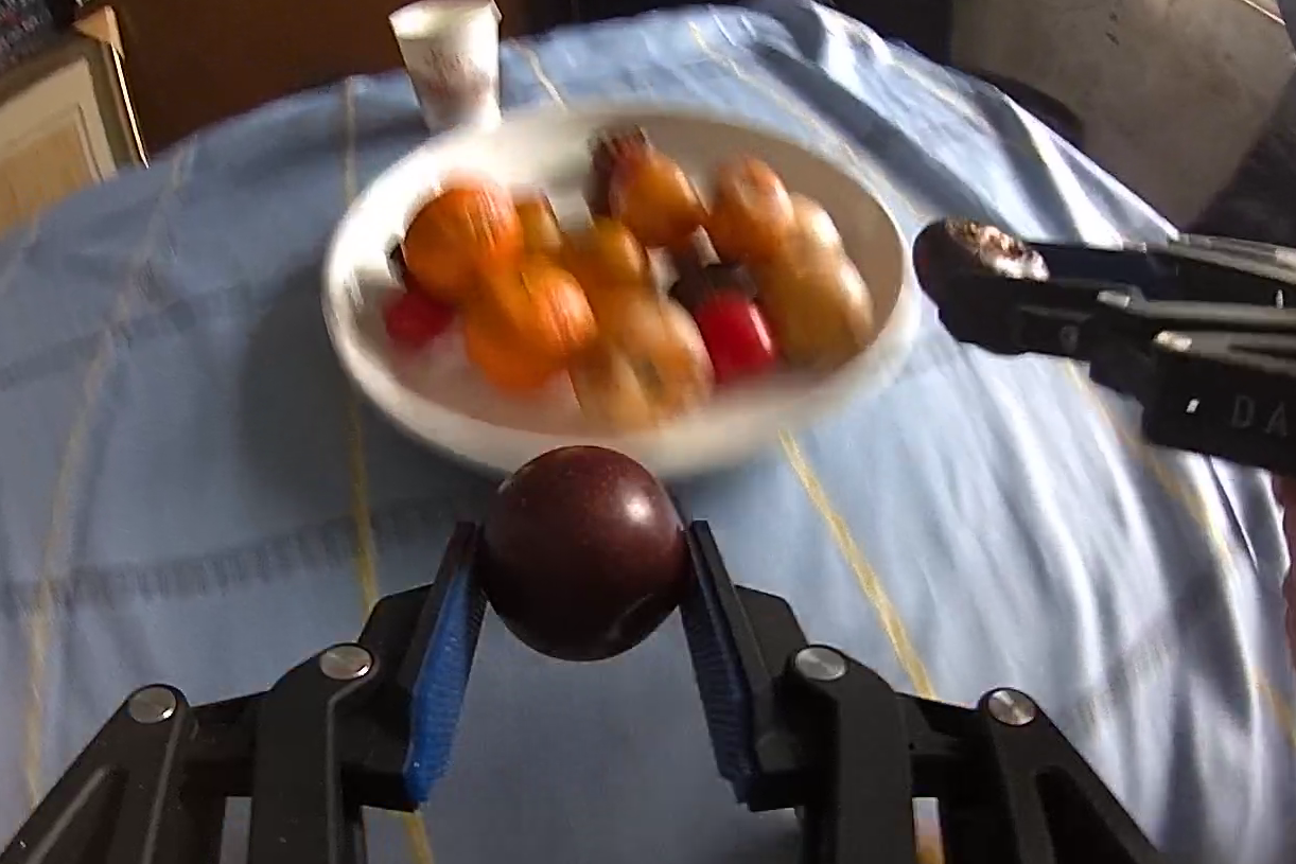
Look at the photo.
[request] For the round dark purple fruit, is its width over 2 cm? (Y/N)
[reply] Y
[request] How far does the camera sit from the white paper cup, in cm? Digits only.
[reply] 38.5
[request] How far off is the round dark purple fruit from whoever took this picture, in cm? Digits only.
[reply] 10.0
[request] What's the distance to the white bowl from the camera position, in cm? Digits only.
[reply] 22.9
